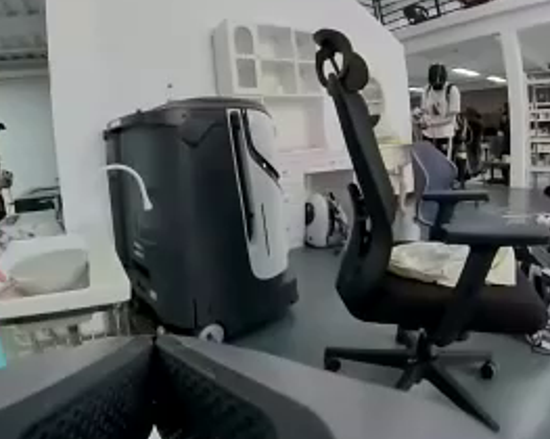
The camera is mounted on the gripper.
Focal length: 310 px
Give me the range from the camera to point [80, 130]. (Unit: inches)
52.0 in.
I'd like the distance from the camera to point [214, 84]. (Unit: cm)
260.7 cm.
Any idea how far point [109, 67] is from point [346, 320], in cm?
228.3 cm.
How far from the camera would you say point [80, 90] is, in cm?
127.9 cm.
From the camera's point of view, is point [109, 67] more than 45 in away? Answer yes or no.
Yes.
